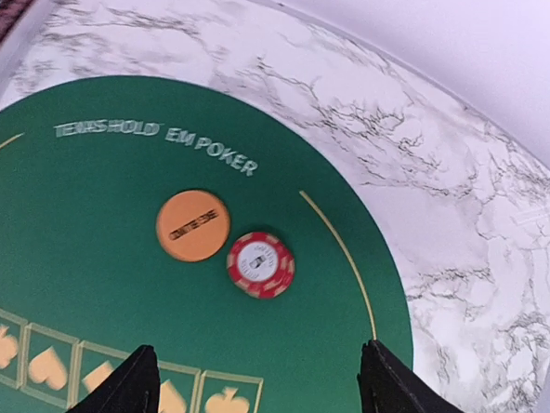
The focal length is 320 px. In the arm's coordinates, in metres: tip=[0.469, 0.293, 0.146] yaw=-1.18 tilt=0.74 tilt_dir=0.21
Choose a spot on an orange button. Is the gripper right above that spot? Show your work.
Orange button: pixel (192, 225)
Where the gripper would land: (231, 322)
Error right in the image ~ -0.026 m
Error up in the image ~ 0.067 m
Image right, in the arm's axes = (cos(yaw), sin(yaw)) = (cos(-1.18), sin(-1.18)) = (0.381, -0.925)
Image up, in the arm's axes = (-sin(yaw), cos(yaw)) = (0.925, 0.381)
Move = error right * image right + error up * image up = -0.026 * (0.381, -0.925) + 0.067 * (0.925, 0.381) = (0.052, 0.050) m
Goal = tip + move = (0.469, 0.293) + (0.052, 0.050) = (0.521, 0.343) m
Distance to move = sqrt(0.052**2 + 0.050**2) = 0.072 m
Lined up (within 0.02 m)? 0.072 >= 0.02, so no
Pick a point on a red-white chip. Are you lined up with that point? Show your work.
Red-white chip: pixel (260, 264)
Where the gripper would land: (231, 322)
Error right in the image ~ 0.020 m
Error up in the image ~ 0.040 m
Image right, in the arm's axes = (cos(yaw), sin(yaw)) = (cos(-1.18), sin(-1.18)) = (0.381, -0.925)
Image up, in the arm's axes = (-sin(yaw), cos(yaw)) = (0.925, 0.381)
Move = error right * image right + error up * image up = 0.020 * (0.381, -0.925) + 0.040 * (0.925, 0.381) = (0.045, -0.003) m
Goal = tip + move = (0.469, 0.293) + (0.045, -0.003) = (0.514, 0.290) m
Distance to move = sqrt(0.045**2 + (-0.003)**2) = 0.045 m
Lined up (within 0.02 m)? 0.045 >= 0.02, so no
